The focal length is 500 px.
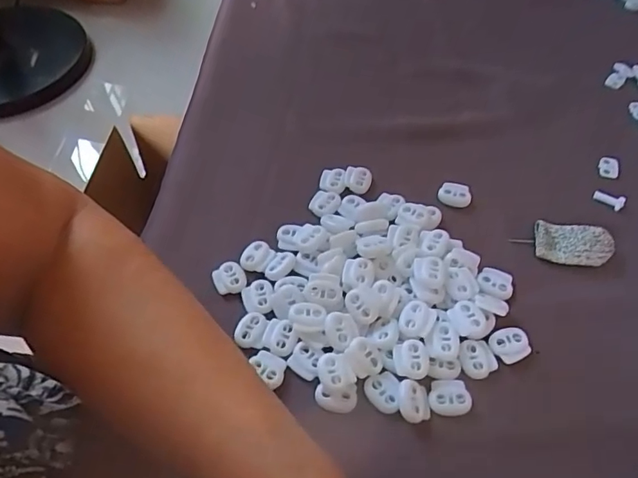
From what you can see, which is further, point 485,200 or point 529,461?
point 485,200

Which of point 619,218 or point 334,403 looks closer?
point 334,403

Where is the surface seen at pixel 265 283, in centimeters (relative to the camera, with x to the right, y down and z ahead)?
(-3.3, 2.8, 31.3)

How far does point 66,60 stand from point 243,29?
953mm

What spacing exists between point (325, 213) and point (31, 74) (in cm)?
124.6

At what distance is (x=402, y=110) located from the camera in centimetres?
41.5

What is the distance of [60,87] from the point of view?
1.284 m

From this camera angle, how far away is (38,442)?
28.7 centimetres

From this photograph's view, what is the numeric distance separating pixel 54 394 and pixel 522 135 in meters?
0.382

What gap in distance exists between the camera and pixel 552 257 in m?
0.321

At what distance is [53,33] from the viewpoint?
1.223 meters

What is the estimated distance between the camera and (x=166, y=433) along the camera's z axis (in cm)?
22.4

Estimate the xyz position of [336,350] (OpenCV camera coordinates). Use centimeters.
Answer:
(1.0, 6.2, 28.1)

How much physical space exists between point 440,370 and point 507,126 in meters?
0.221

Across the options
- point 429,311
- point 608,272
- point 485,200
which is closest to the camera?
point 429,311

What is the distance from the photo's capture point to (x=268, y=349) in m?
0.288

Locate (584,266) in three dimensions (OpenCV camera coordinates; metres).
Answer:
(0.168, 0.018, 0.318)

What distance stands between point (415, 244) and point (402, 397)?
0.097 m

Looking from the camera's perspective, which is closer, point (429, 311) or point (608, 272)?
point (429, 311)

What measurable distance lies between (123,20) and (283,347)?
1.486 m

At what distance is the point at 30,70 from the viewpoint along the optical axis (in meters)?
1.269

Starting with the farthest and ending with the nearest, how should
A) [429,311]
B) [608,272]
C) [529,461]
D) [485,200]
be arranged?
[485,200] > [608,272] > [429,311] > [529,461]

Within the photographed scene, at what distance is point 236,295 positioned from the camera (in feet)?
1.029
